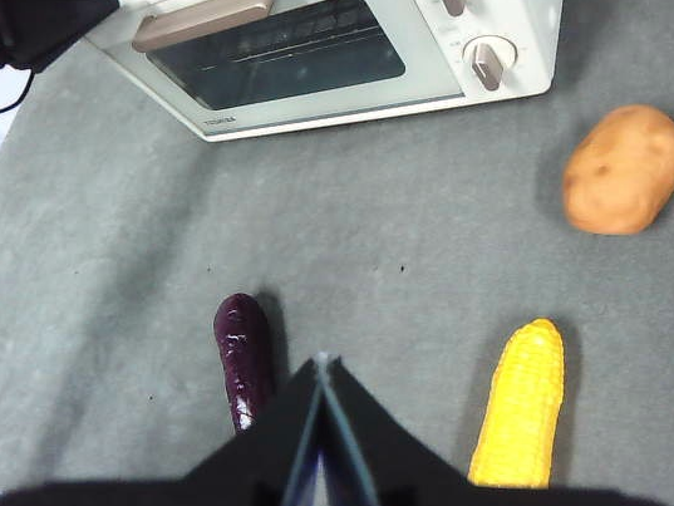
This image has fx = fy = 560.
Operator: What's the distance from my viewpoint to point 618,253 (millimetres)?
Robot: It's about 384 mm away.
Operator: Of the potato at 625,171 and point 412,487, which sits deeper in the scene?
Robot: The potato at 625,171 is the more distant one.
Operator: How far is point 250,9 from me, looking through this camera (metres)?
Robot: Roughly 0.379 m.
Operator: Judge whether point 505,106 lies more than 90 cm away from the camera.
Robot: No
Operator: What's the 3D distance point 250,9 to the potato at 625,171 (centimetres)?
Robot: Estimated: 26.0 cm.
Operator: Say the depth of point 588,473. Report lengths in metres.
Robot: The depth is 0.340 m.
